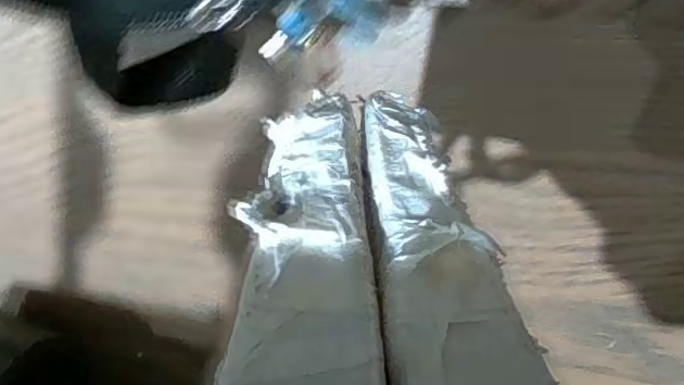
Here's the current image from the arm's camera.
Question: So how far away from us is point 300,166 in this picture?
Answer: about 3.9 inches

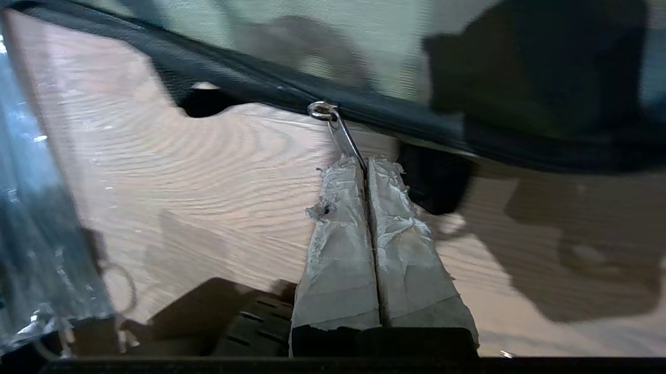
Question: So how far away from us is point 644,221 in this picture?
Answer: about 10.0 inches

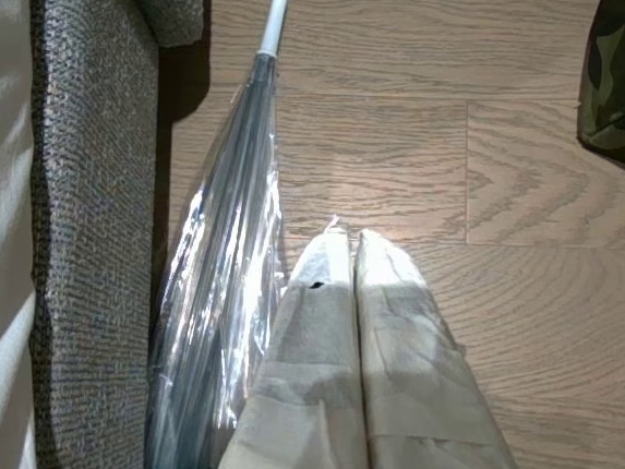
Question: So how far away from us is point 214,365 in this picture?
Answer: about 21.8 inches

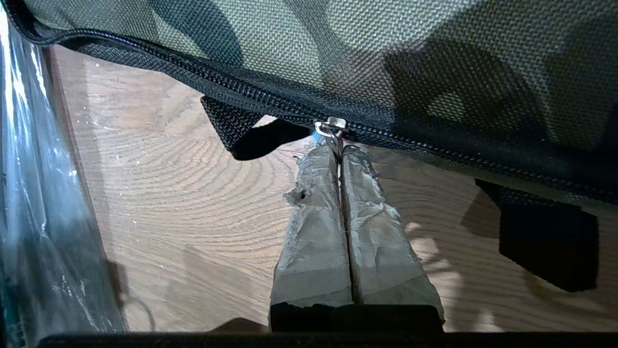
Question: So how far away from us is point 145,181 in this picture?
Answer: about 15.1 inches

